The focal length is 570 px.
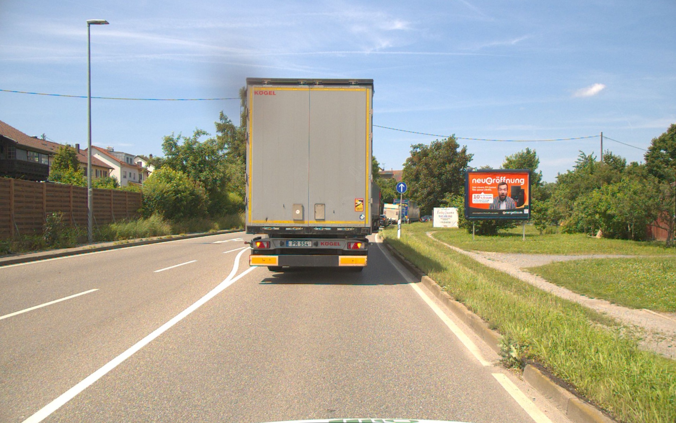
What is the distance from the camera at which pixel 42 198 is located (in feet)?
62.3

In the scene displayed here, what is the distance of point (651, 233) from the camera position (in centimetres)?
3616

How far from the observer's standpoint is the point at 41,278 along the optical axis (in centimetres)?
1206

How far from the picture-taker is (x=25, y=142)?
48782mm

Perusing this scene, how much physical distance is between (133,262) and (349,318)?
381 inches

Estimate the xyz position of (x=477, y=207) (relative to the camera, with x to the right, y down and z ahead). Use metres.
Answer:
(7.88, -0.04, 33.55)

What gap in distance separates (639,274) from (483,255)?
9775mm

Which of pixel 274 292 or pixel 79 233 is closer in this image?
pixel 274 292

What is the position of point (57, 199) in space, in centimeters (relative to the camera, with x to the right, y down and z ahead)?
(-1002, -30, 1988)

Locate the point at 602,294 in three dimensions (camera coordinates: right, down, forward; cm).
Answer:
(601, 191, 1317)

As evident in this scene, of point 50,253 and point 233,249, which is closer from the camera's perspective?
point 50,253

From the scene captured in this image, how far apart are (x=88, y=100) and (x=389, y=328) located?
1828 centimetres

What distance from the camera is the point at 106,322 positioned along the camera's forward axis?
765cm

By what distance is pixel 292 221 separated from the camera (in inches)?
445

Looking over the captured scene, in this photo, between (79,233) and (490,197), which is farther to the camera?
(490,197)

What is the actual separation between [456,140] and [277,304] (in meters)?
49.8

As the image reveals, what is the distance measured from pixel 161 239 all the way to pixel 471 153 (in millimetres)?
38734

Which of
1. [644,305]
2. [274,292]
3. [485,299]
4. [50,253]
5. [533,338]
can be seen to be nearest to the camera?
[533,338]

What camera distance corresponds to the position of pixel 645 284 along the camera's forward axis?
1395 centimetres

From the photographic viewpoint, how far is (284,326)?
742cm

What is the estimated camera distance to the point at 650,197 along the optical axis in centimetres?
3038

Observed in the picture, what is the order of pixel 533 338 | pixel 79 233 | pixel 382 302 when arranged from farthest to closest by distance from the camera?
pixel 79 233, pixel 382 302, pixel 533 338

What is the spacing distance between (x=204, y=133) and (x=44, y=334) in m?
33.3
